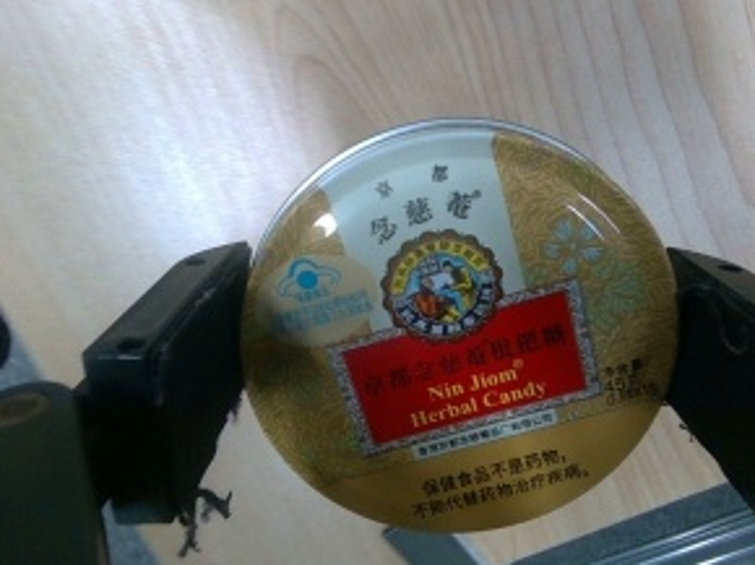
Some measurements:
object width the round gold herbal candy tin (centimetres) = 6.7
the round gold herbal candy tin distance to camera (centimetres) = 8.4
